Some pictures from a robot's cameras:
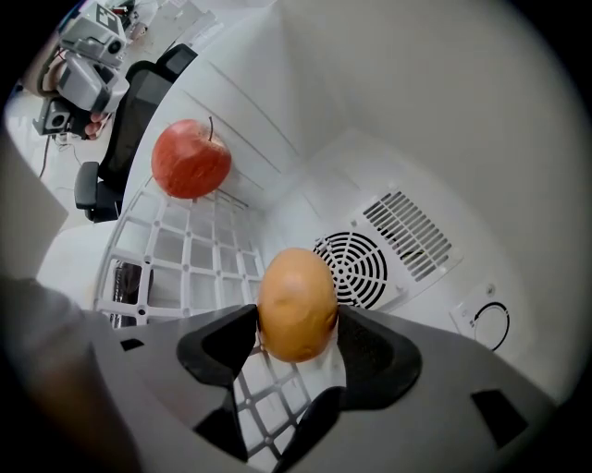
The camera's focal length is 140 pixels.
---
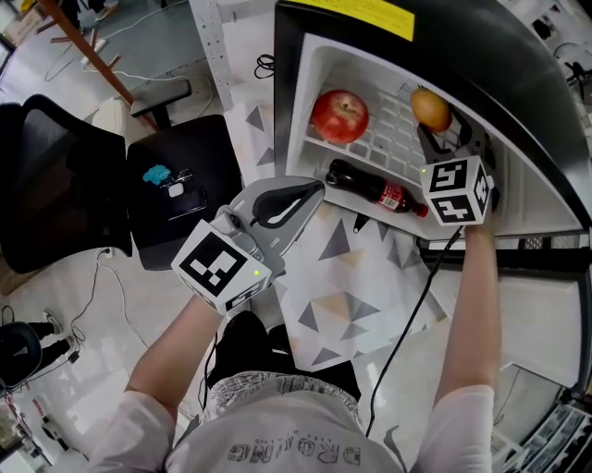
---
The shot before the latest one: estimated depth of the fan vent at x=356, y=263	12.3 cm.
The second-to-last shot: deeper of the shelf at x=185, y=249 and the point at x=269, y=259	The point at x=269, y=259.
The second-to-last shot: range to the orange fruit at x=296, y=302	8.0 cm.
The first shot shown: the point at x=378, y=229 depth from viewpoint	12.7 cm.
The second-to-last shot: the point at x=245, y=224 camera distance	20.8 cm.
